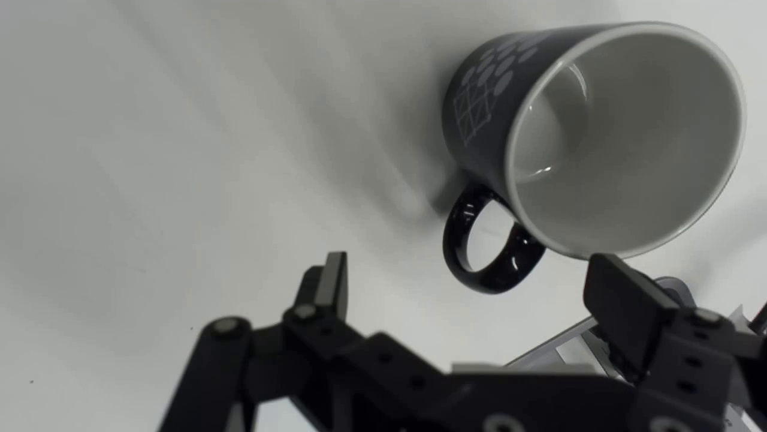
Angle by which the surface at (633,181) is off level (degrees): 79
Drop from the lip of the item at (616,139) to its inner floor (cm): 8.6
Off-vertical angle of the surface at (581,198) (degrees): 5
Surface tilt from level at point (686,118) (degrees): 75
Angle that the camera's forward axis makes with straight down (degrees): 21
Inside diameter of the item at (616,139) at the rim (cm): 8.7
